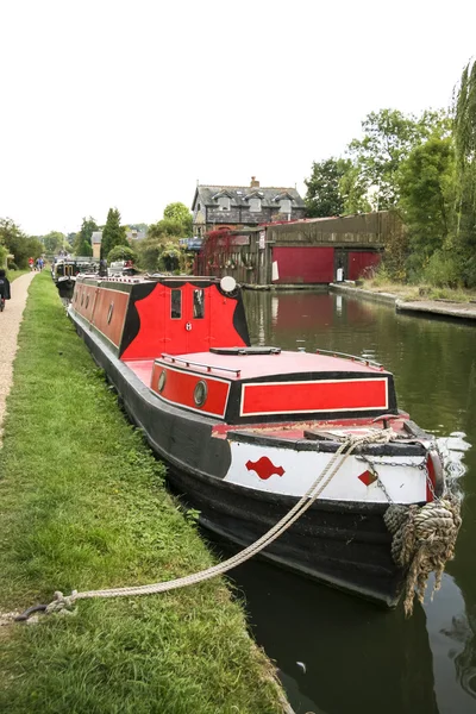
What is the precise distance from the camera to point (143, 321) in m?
9.87

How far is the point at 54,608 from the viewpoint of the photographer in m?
3.60

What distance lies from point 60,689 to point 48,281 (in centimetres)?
4098

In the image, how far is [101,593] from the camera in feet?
12.4

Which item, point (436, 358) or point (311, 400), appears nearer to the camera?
point (311, 400)

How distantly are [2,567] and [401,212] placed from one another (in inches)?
1750

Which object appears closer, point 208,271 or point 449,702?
point 449,702

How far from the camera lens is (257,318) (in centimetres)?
2709

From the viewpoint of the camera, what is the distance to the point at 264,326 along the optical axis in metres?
23.9

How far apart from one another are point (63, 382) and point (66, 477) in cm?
439

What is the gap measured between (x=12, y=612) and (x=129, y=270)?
1224 inches

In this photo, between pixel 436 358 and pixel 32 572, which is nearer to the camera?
pixel 32 572

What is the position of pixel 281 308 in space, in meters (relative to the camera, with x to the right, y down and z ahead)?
(2.13, -2.37, 31.42)

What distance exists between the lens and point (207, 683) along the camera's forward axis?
3316 mm

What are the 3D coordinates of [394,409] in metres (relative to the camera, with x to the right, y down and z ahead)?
(1.60, 0.54, 6.52)

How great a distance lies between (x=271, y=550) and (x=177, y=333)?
4865mm

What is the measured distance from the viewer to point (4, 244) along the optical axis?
46.8m

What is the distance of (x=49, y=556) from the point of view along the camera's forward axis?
4.20 meters

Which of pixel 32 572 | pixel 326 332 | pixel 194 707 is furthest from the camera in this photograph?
pixel 326 332

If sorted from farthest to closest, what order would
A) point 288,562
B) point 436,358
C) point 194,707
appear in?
point 436,358 → point 288,562 → point 194,707

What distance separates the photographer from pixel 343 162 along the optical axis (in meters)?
59.2

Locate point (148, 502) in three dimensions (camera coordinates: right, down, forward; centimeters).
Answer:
(-80, 129, 567)

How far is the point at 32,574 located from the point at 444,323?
851 inches
